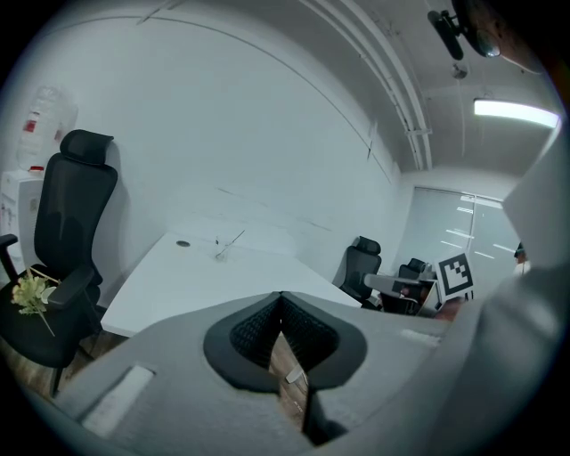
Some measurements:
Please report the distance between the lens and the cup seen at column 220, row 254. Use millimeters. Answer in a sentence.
The cup seen at column 220, row 254 appears at a camera distance of 563 millimeters.

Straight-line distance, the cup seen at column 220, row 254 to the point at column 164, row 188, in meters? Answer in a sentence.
The distance from the cup seen at column 220, row 254 to the point at column 164, row 188 is 0.472 meters.

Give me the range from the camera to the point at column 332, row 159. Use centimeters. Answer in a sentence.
From the viewpoint of this photo, the point at column 332, row 159 is 107.6 centimeters away.

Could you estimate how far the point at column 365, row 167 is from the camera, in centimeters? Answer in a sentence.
The range from the camera to the point at column 365, row 167 is 136.2 centimeters.

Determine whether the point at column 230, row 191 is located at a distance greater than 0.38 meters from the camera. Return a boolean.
True

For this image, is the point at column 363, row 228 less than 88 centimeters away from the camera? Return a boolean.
False

